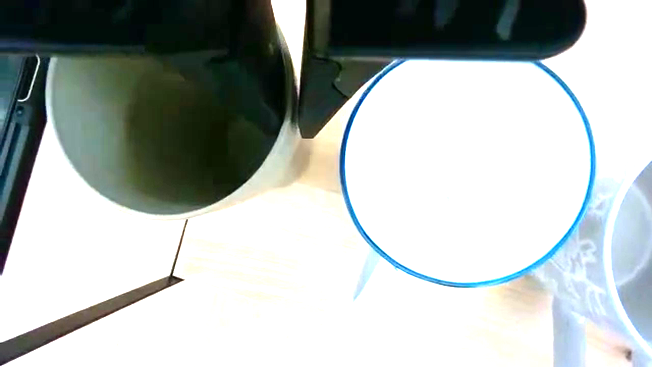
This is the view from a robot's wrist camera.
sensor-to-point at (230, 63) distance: 60 millimeters
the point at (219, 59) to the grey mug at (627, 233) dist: 257 millimeters
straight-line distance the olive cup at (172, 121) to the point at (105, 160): 44 millimeters
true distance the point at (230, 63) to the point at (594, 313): 167 millimeters
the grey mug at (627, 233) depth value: 202 millimeters
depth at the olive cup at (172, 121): 152 millimeters
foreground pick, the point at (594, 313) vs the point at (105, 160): the point at (105, 160)
